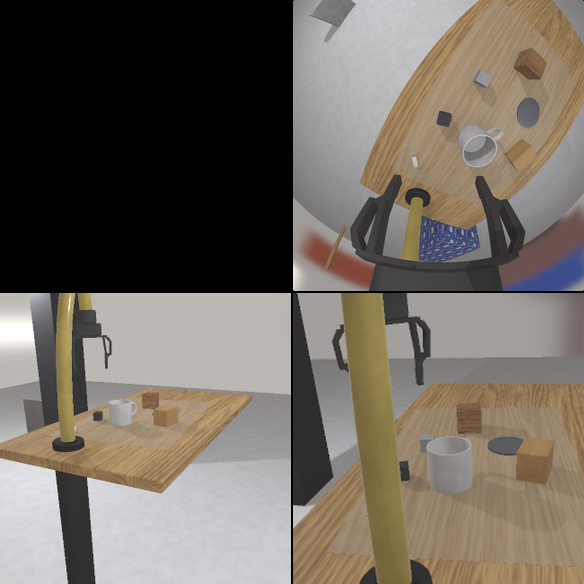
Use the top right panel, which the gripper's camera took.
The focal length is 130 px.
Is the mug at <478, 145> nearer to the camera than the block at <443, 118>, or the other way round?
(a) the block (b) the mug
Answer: (a) the block
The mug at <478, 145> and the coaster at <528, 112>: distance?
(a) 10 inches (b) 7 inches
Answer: (b) 7 inches
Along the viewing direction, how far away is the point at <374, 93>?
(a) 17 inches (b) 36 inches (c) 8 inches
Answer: (b) 36 inches
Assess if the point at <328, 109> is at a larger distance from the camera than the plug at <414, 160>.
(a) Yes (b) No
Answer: (a) Yes
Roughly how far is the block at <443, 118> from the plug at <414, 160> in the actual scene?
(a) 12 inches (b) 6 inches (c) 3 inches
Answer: (b) 6 inches
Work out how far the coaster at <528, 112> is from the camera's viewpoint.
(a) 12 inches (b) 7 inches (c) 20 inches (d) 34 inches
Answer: (a) 12 inches
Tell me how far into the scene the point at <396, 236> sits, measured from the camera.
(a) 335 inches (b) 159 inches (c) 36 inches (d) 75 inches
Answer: (d) 75 inches
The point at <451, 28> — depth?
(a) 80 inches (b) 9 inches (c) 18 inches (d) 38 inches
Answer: (b) 9 inches
